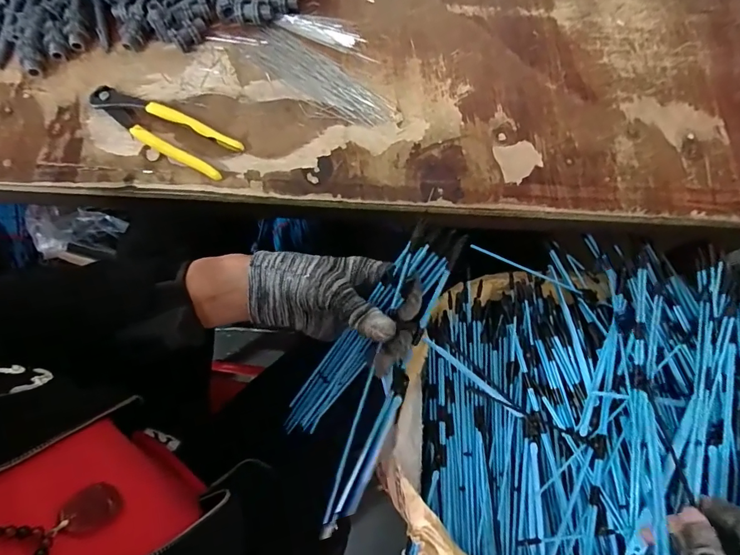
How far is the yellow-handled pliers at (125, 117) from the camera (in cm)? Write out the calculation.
Edge pixels: (90, 103), (218, 171)
True size parallel to the image plane: about 14.6 cm
Size in pixels = sqrt((218 - 90)^2 + (171 - 103)^2) = 145 px
Focal length: about 450 px
Distance from the camera = focal length * true size / size in pixels = 450 * 14.6 / 145 = 45.3 cm
